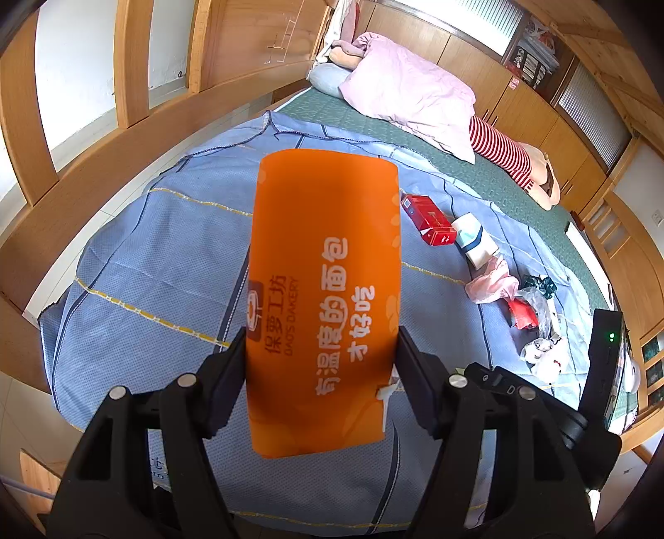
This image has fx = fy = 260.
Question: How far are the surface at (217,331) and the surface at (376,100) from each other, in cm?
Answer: I'd say 73.8 cm.

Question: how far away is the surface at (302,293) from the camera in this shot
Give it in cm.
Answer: I'd say 9.3 cm.

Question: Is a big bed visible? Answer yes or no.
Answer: Yes.

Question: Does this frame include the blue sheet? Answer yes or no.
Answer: Yes.

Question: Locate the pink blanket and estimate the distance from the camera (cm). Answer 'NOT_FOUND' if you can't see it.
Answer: (415,95), 63.3 cm

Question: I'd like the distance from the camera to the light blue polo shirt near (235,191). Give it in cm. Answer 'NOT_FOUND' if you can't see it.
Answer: NOT_FOUND

